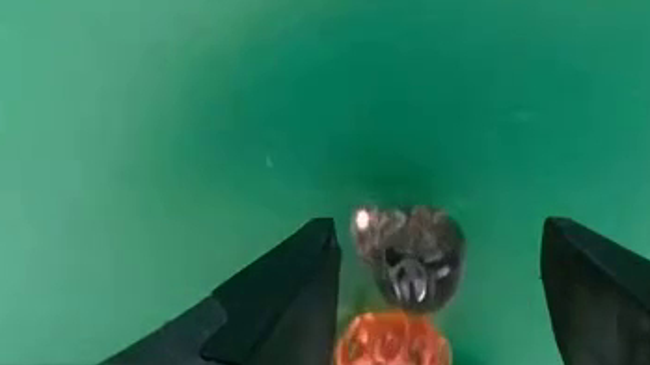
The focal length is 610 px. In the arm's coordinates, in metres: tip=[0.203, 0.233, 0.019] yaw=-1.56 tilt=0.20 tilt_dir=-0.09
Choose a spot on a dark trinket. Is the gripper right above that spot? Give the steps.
Dark trinket: at (414, 256)
Going straight down, the gripper lands at: (435, 236)
Offset right in the picture ≈ -0.004 m
Offset up in the picture ≈ -0.004 m
Picture right, in the arm's axes = (cos(yaw), sin(yaw)) = (cos(-1.56), sin(-1.56)) = (0.011, -1.000)
Picture up, in the arm's axes = (-sin(yaw), cos(yaw)) = (1.000, 0.011)
Move = offset right · picture right + offset up · picture up = -0.004 · (0.011, -1.000) + (-0.004) · (1.000, 0.011) = (-0.004, 0.004) m
New position = tip + move = (0.203, 0.233) + (-0.004, 0.004) = (0.199, 0.237) m
Distance to move = √((-0.004)² + 0.004²) = 0.006 m
Lined up (within 0.02 m)? 0.006 < 0.02, so yes
